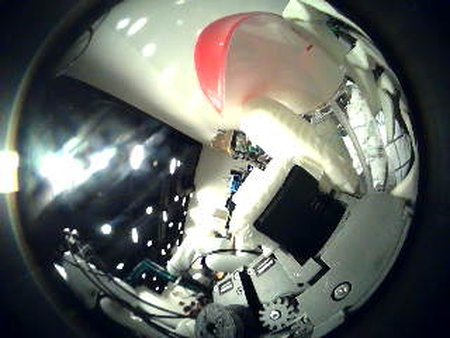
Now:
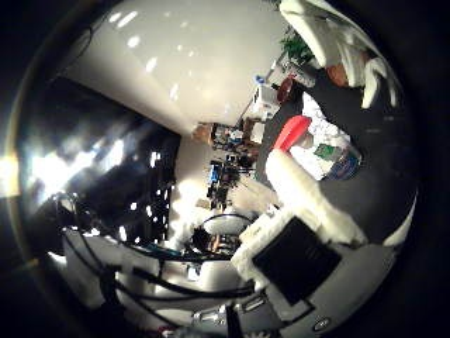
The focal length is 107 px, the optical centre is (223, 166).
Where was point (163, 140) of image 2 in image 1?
[184, 147]
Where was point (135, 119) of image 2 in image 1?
[156, 125]
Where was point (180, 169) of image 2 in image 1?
[200, 178]
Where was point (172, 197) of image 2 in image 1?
[189, 205]
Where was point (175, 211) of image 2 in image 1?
[191, 219]
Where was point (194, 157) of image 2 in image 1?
[214, 165]
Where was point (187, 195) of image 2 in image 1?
[205, 203]
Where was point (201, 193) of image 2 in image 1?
[220, 203]
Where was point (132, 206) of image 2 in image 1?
[148, 210]
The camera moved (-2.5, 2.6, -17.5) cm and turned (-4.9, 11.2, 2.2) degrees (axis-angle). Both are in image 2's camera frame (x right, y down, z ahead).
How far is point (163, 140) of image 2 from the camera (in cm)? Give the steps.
Same point in image 1: (184, 147)
Lens distortion: too large to triangulate
Estimated depth ≈ 459.3 cm
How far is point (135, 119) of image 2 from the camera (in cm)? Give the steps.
Same point in image 1: (156, 125)
Lens distortion: too large to triangulate
Estimated depth ≈ 266.4 cm
